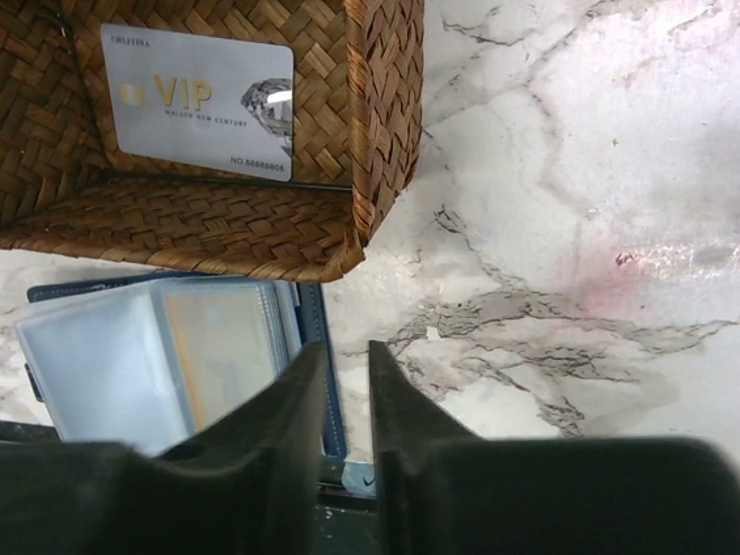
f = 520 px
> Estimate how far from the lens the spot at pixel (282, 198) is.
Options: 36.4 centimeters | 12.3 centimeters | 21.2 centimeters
21.2 centimeters
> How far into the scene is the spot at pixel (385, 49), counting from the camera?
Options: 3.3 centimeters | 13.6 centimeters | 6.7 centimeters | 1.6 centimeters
13.6 centimeters
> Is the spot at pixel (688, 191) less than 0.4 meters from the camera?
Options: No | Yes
Yes
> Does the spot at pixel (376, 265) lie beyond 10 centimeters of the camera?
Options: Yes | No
Yes
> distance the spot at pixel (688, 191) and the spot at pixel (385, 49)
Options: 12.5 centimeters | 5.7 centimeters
12.5 centimeters
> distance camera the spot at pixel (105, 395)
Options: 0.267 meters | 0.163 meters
0.267 meters
